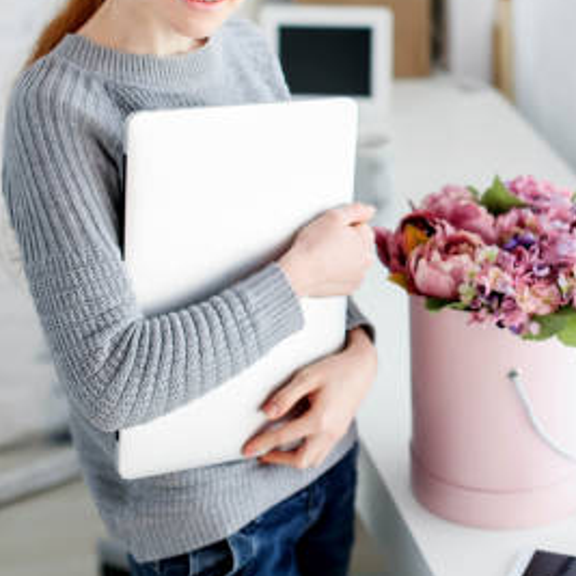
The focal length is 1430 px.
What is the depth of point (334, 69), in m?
2.453
